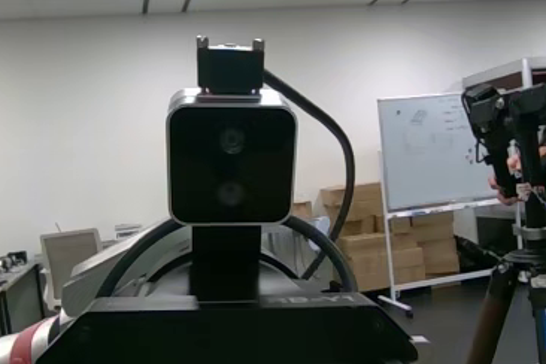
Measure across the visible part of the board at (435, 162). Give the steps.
Actual size ≈ 89.1 cm
Endpoints: (427, 96), (440, 204)
Size in pixels = √((440 − 427)² + (204 − 96)²) = 109 px
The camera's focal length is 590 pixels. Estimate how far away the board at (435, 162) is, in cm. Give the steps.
Depth = focal length × actual size ÷ size in pixels = 590 × 89.1 ÷ 109 = 482.3 cm
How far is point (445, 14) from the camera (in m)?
5.682
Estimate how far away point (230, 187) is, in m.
0.188
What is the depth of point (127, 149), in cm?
497.9
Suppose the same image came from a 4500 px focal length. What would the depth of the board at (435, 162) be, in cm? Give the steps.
Depth = focal length × actual size ÷ size in pixels = 4500 × 89.1 ÷ 109 = 3678.4 cm
